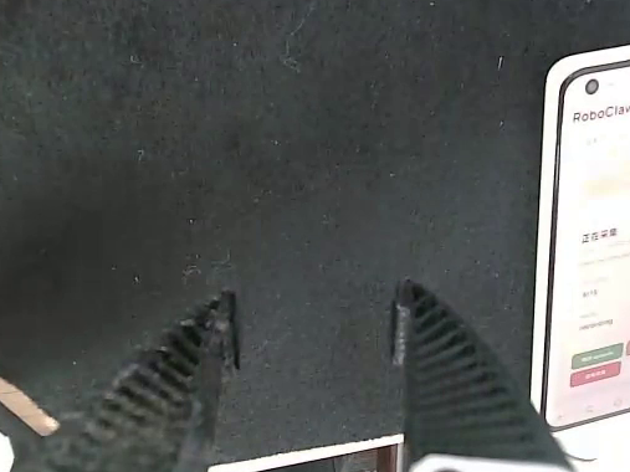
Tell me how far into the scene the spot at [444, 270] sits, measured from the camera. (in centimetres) 21.4
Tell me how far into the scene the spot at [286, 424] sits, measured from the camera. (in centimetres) 22.9
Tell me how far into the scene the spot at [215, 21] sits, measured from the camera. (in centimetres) 16.5
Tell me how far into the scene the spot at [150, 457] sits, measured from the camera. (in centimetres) 8.4
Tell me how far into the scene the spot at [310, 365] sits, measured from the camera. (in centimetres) 21.9
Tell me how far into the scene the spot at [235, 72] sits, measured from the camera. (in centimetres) 17.1
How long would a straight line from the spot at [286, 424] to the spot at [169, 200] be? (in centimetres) 10.5
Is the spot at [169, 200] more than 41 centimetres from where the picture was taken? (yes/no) no
